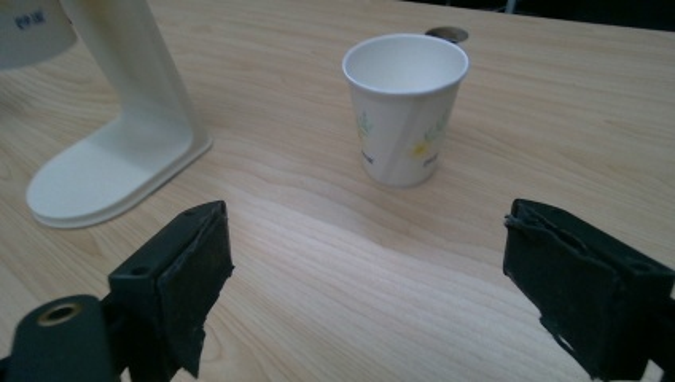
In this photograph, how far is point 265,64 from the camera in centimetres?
39.0

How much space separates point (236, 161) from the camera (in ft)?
0.91

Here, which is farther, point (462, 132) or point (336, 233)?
point (462, 132)

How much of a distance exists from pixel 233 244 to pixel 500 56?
32.4 centimetres

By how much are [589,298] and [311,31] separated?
447mm

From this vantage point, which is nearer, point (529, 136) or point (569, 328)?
point (569, 328)

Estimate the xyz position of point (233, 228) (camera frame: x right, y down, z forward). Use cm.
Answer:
(-6.9, 2.5, 23.1)

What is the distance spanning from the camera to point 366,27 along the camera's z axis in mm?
435

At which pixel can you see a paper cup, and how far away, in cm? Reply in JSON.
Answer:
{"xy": [406, 107], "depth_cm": 18.6}

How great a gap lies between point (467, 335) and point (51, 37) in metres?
0.28

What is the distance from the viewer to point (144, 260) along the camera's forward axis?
0.215 ft

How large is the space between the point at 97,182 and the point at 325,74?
22.9 cm

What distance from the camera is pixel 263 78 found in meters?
0.37

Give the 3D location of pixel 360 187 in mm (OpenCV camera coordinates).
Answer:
(17, -3, 247)

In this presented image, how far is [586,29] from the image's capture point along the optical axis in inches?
15.12

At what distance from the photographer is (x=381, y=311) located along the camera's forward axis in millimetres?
184

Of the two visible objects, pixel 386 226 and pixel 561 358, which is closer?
pixel 561 358

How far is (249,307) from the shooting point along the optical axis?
7.54 inches
